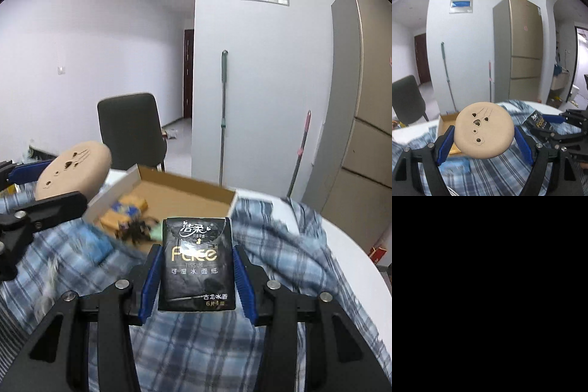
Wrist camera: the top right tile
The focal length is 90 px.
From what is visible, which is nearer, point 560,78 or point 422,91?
point 560,78

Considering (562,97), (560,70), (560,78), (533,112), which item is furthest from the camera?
(562,97)

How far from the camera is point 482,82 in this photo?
1.46 m

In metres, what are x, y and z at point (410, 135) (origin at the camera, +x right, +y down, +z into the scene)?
(-0.360, 0.165, 0.276)

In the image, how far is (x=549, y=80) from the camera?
4.707 ft

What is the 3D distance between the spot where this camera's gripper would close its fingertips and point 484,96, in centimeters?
147.0

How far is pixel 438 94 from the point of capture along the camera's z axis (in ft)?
4.16

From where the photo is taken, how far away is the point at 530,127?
16.4 centimetres

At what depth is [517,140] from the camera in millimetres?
102

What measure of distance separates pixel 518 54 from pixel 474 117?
1000 mm

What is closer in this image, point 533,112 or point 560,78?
point 533,112

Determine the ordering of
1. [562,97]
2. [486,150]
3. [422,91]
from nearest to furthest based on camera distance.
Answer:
[486,150] → [562,97] → [422,91]

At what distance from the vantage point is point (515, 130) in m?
0.11

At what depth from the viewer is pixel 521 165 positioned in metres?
0.21

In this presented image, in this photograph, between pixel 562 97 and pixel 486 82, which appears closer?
pixel 486 82

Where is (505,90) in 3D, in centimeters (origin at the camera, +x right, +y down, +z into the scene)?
(20.8, -10.2, 122.4)

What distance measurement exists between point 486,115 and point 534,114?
0.386 ft

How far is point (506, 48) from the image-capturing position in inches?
38.15

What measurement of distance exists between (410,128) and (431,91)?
9.022 feet

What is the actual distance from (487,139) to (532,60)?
1.17 metres

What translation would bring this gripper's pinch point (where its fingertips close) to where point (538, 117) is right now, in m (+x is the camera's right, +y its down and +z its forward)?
(0.113, 0.000, 0.049)

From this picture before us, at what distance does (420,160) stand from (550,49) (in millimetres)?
1747

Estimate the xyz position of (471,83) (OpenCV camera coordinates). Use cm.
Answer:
(-28.1, -22.8, 140.0)

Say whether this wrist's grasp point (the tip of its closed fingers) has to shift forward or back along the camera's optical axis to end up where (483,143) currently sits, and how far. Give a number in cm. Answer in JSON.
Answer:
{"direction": "back", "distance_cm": 3.2}

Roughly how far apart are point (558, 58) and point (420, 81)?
200.68 inches

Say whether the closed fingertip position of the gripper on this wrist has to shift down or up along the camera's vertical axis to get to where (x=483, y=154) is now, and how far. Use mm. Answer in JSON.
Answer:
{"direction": "down", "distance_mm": 22}

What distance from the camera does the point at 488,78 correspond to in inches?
57.82
